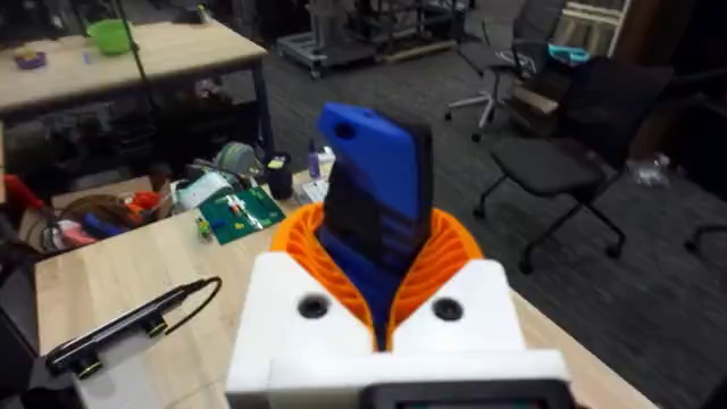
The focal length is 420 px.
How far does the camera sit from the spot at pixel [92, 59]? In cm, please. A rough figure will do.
236
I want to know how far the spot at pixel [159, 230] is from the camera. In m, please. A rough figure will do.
1.02
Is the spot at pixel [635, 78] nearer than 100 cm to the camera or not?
No.
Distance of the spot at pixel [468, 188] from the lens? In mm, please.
2968
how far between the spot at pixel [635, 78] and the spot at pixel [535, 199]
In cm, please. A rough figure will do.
107
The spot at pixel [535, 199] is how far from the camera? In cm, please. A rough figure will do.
285
